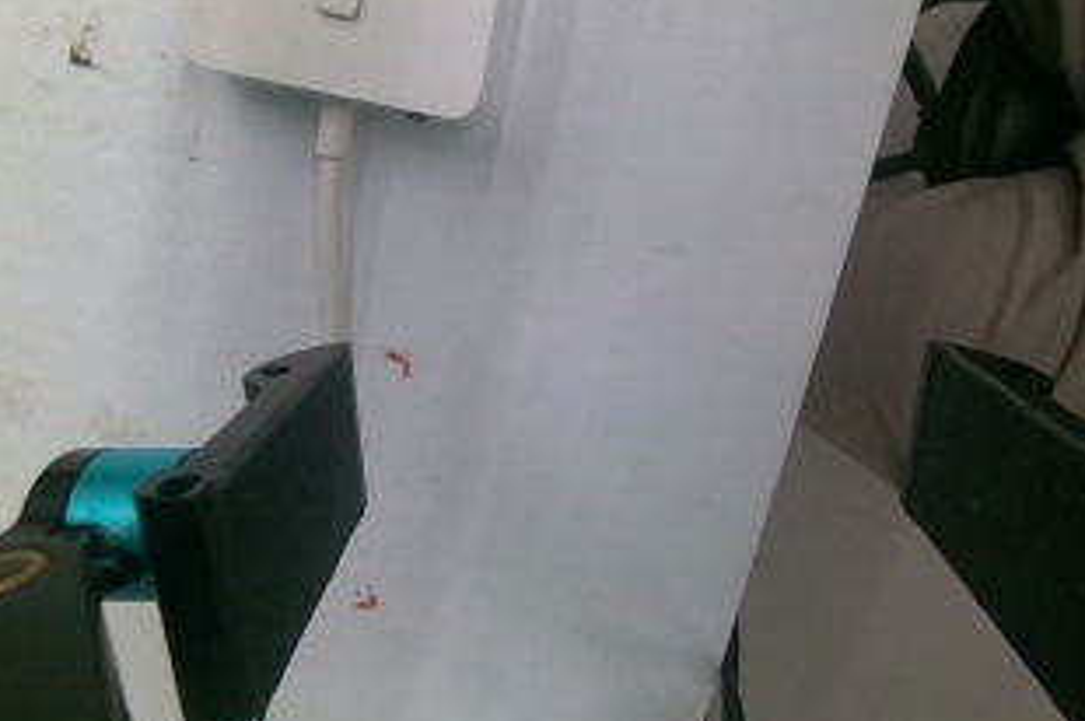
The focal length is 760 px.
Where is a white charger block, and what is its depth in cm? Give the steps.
Location: (358, 29)
Endpoints: (187, 40), (488, 40)
Size in the image = 488 - 187 = 301 px
Physical size ≈ 8.3 cm
Distance = focal length · physical size / size in the image = 760 · 8.3 / 301 = 21.0 cm
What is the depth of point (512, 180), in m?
0.25
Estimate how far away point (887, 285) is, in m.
0.41
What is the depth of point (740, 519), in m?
0.29
